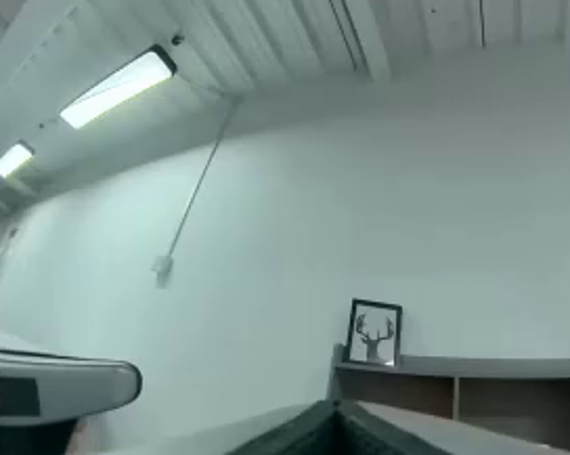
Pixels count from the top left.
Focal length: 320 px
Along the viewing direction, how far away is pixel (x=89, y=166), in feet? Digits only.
10.2
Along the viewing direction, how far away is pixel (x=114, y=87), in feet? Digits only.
6.0
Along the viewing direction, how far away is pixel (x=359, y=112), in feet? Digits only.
4.9
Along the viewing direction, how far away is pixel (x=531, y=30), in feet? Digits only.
3.9
